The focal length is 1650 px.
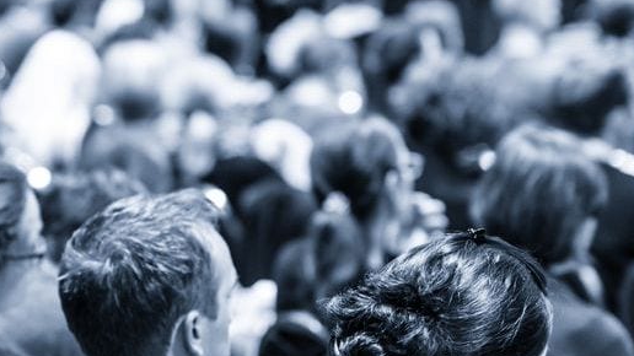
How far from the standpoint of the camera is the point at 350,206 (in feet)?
12.7

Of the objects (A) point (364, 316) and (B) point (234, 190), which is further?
(B) point (234, 190)

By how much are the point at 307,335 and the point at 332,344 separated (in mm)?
1187

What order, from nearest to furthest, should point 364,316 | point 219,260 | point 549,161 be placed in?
point 364,316, point 219,260, point 549,161

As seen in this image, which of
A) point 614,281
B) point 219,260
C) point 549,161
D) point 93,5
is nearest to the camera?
point 219,260

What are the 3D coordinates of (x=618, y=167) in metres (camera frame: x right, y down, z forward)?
(0.84, -0.03, 4.66)

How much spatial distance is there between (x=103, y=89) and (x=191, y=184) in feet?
3.09

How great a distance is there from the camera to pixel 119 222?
7.14 feet

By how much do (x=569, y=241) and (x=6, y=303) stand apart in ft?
4.12

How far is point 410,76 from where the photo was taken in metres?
6.27

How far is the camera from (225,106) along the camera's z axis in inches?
264

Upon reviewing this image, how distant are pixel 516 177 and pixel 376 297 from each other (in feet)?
5.25

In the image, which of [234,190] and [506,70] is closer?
[234,190]

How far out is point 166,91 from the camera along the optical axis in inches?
251

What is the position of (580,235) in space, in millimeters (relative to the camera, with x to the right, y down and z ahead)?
(540, 117, 3405)

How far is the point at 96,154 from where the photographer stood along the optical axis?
479 centimetres

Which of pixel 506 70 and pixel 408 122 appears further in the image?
pixel 506 70

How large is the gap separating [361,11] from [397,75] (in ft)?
9.55

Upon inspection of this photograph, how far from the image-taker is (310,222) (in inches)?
172

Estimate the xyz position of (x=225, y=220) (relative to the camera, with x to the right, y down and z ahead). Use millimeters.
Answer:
(-235, 109, 4224)

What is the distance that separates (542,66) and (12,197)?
3.95 meters

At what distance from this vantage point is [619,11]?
7573mm

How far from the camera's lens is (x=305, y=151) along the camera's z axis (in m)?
5.60
